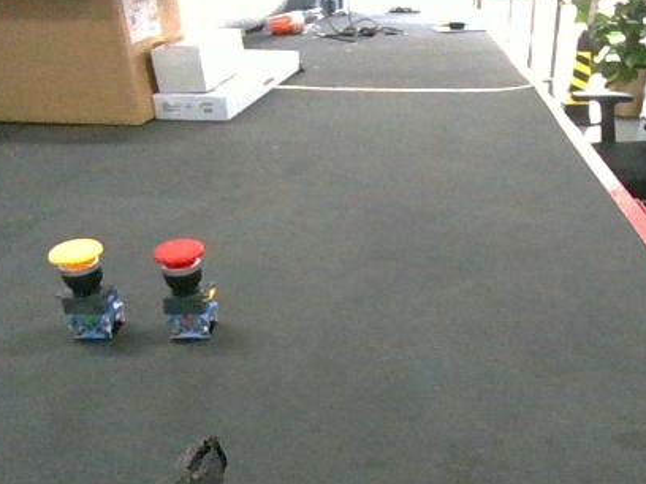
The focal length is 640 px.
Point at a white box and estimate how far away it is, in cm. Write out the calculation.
Pixel: (195, 64)
Edge pixels: (193, 37), (209, 90)
Size in pixels = √((209 - 193)² + (90 - 37)²) = 55 px
True size ≈ 9.3 cm
Distance from the camera = focal length × true size / size in pixels = 640 × 9.3 / 55 = 108.2 cm
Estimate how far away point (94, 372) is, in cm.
48.3
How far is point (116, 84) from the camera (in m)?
1.081
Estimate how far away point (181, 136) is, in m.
1.064
